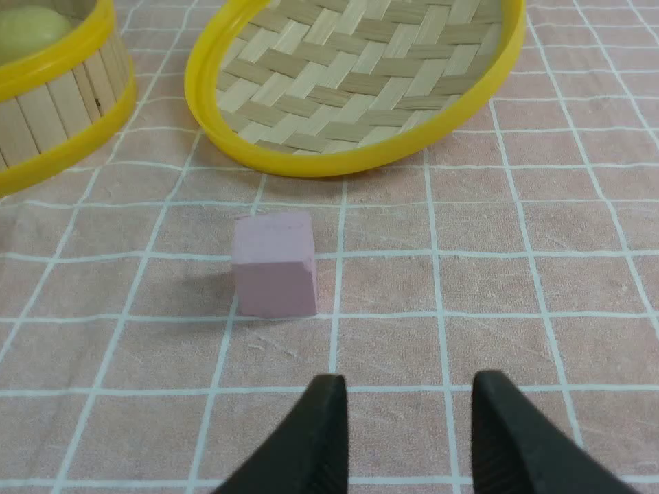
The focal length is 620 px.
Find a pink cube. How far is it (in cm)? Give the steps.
Pixel: (273, 263)
Opposite edges: (271, 213), (276, 317)
Size in pixels = √((276 − 271)² + (317 − 213)²) = 104 px
True size ≈ 4.8 cm
Distance from the camera = focal length × true size / size in pixels = 620 × 4.8 / 104 = 28.6 cm
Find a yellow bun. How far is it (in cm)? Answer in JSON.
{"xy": [22, 31], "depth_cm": 38.6}
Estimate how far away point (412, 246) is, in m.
0.320
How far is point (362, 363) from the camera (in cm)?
26.7
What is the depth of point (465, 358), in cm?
26.8
